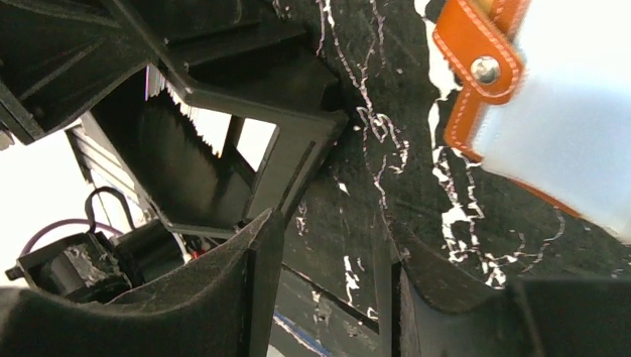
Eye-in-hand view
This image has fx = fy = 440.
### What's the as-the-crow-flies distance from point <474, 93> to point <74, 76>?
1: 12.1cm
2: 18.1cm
2

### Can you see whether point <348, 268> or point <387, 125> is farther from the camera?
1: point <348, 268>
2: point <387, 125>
1

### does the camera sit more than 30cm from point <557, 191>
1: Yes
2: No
2

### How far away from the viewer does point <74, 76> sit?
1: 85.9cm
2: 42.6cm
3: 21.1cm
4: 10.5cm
3

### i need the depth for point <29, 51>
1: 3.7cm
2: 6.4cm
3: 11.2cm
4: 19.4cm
4

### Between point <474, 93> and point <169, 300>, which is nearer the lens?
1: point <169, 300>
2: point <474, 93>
1

